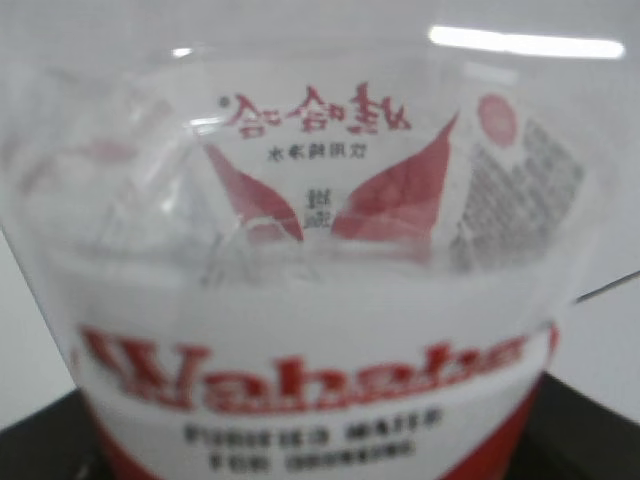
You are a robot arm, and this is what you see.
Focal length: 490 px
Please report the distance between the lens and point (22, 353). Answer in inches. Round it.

12

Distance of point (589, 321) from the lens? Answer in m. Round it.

0.28

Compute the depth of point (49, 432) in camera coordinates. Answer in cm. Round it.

7

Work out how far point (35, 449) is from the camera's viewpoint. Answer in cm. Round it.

6

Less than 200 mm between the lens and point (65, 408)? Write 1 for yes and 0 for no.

1

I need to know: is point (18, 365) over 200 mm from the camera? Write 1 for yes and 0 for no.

1

